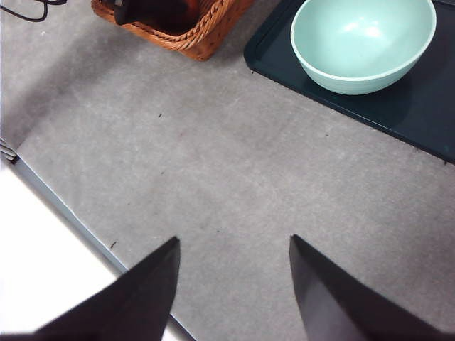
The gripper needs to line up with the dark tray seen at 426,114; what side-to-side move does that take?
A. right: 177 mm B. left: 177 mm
A.
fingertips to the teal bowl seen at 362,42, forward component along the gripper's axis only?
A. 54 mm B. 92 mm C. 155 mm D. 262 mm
D.
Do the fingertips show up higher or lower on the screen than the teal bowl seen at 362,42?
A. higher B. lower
B.
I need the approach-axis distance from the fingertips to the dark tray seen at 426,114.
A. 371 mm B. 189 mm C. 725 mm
B.
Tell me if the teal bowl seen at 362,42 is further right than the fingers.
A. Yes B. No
A.
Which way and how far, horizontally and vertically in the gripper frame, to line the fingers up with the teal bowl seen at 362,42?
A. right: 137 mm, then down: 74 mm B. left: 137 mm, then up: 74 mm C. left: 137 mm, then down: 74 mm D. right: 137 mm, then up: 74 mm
D.
